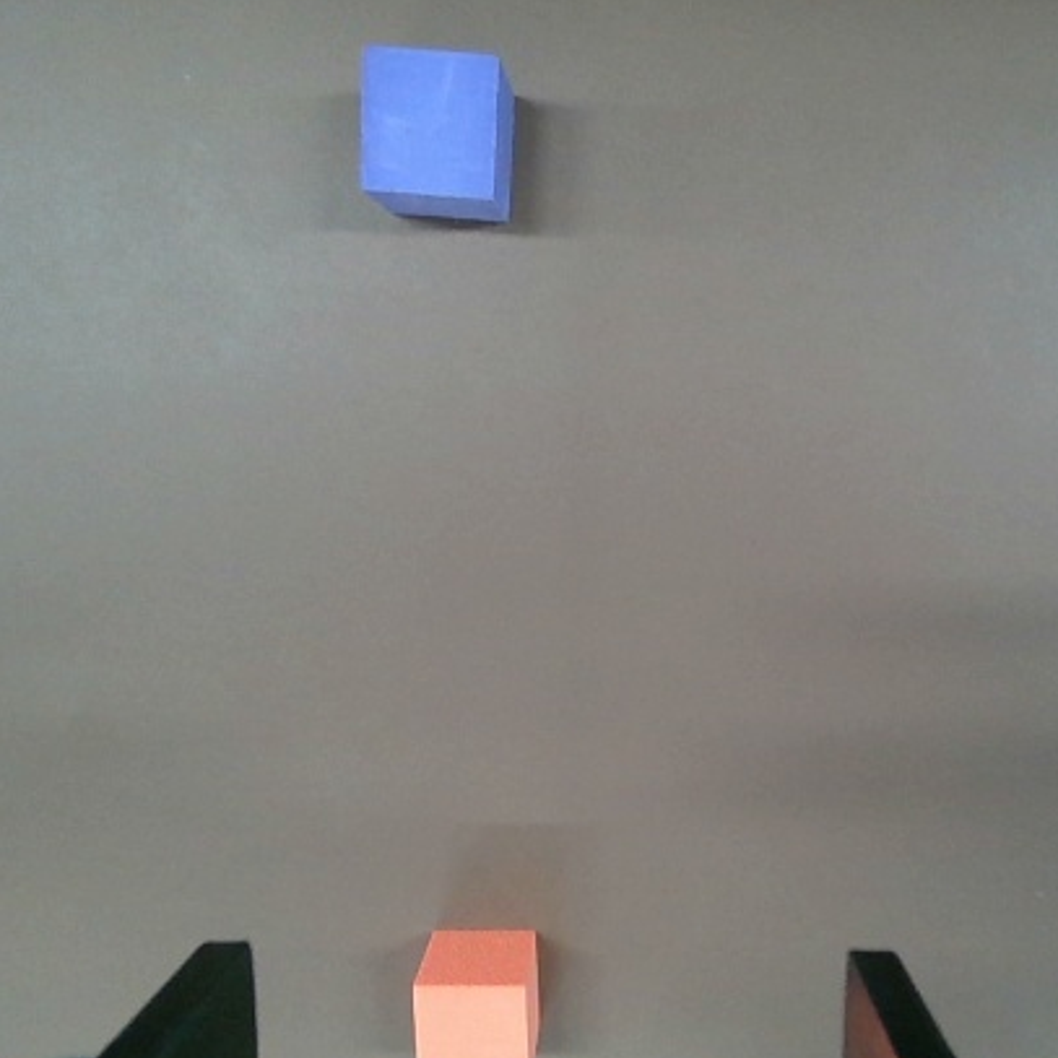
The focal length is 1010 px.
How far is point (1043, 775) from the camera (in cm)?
56.9
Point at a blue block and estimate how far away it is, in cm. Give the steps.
Pixel: (438, 110)
Endpoints: (362, 131), (510, 136)
Span in the image = sqrt((510 - 362)^2 + (136 - 131)^2) = 148 px
Real span ≈ 6.5 cm
Distance = focal length * real span / span in the image = 1010 * 6.5 / 148 = 44.4 cm
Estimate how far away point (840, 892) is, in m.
0.583
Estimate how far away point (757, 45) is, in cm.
48.8
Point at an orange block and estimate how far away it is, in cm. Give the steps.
Pixel: (477, 981)
Endpoints: (414, 1011), (539, 1011)
Span in the image = 539 - 414 = 125 px
Real span ≈ 6.6 cm
Distance = focal length * real span / span in the image = 1010 * 6.6 / 125 = 53.3 cm
